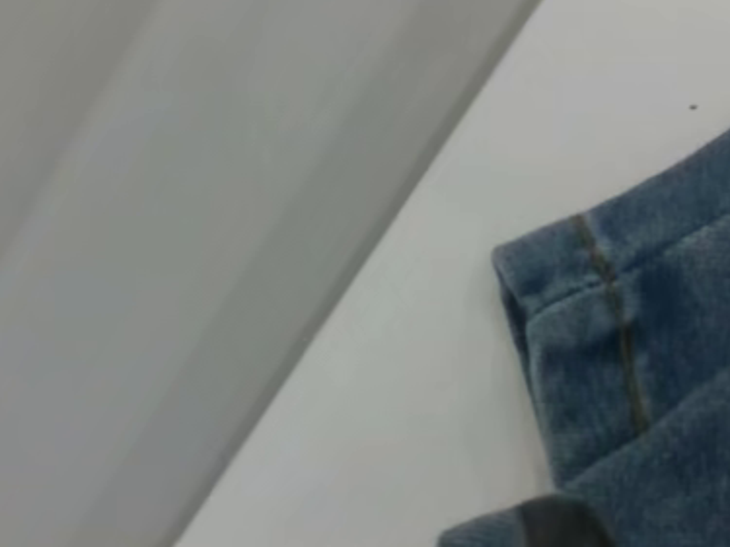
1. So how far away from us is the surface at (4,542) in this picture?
29.9 centimetres
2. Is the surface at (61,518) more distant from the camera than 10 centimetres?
yes
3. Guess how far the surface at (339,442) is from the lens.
25.7 centimetres
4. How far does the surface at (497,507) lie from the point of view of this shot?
23.7 centimetres
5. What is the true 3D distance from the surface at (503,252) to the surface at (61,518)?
13.1 centimetres
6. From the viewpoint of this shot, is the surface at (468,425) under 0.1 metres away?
no
